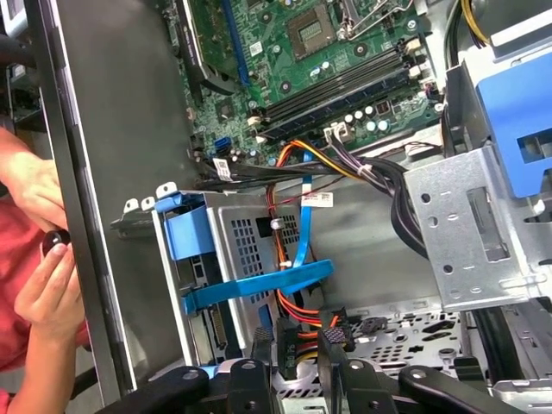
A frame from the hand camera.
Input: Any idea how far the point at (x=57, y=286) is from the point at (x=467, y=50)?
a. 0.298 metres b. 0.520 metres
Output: b.
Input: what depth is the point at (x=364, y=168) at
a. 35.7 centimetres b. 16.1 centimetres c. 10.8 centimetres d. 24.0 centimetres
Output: d.
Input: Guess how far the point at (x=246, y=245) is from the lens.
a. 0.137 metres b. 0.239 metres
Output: b.
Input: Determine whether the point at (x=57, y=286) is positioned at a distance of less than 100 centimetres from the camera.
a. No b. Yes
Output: b.
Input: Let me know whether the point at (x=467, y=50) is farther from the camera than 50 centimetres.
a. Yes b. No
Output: b.
